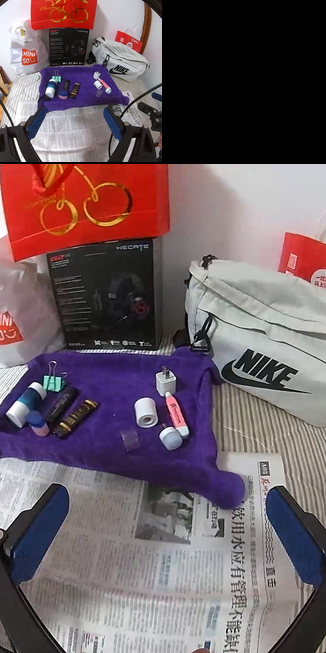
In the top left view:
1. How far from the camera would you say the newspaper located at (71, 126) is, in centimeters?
Looks like 21 cm.
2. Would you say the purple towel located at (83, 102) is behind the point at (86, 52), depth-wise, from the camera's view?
nope
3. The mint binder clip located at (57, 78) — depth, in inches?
Its depth is about 13 in.
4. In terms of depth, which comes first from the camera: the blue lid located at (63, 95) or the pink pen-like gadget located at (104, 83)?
The blue lid, by the look of it.
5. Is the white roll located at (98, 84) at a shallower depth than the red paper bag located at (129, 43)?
yep
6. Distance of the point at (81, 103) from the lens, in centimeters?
The point at (81, 103) sits about 26 cm away.
